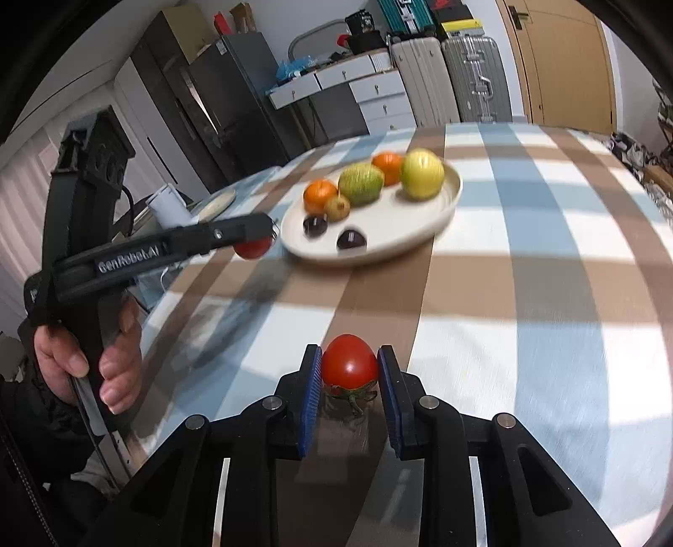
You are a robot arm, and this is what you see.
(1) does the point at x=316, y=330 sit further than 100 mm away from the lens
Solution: yes
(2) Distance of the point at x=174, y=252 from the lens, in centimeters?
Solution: The camera is 10.9 cm from the point at x=174, y=252.
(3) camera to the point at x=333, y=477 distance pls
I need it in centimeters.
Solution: Approximately 11.6 cm.
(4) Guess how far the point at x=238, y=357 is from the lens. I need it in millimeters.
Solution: Roughly 202 mm.
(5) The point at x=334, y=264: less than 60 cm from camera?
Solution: yes
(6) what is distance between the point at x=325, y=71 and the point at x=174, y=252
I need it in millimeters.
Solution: About 1847 mm, straight-line.
